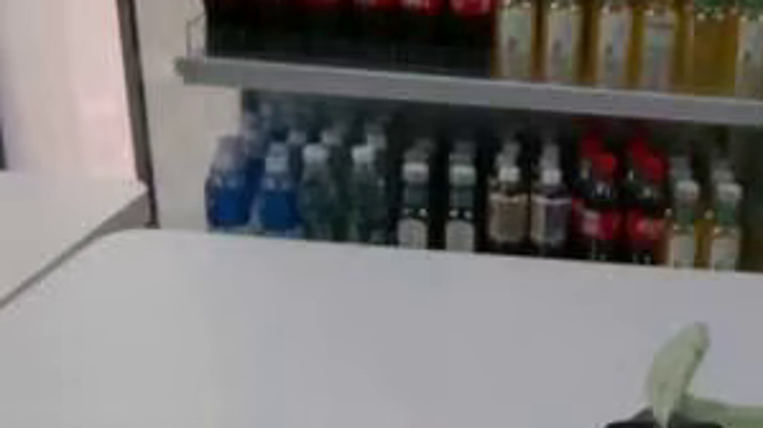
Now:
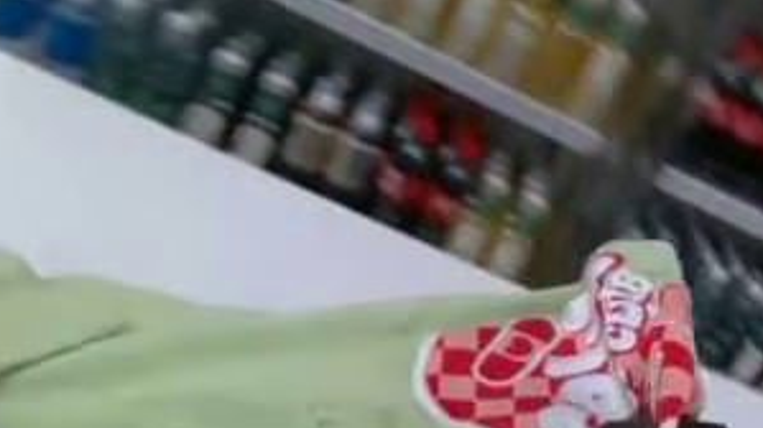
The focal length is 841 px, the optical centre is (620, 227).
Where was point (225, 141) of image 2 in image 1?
[435, 243]
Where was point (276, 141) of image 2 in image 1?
[477, 226]
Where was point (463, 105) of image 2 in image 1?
[629, 126]
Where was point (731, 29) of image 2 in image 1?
out of view
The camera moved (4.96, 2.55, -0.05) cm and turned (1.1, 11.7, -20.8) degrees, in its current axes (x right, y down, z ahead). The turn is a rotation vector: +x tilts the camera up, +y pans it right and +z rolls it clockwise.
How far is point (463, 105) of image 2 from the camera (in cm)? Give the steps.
In image 1: (629, 126)
Lens distortion: small
Without the rotation = (629, 126) rotated by (-1.1, -11.7, 20.8) degrees = (492, 119)
Parallax in x = 492 - 463 = 29 px
Pixels from centre = 492 - 620 = -128 px
Depth = (focal length · move right - pixels from centre · move ahead) / parallax = (841 · 4.96 - (-128) · (-0.05)) / 29 = (4171.36 - 6.4) / 29 = 4164.96 / 29 = 143.6 cm
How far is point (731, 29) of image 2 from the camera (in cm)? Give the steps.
In image 1: out of view, so can't triangulate
Depth ≈ 118.5 cm
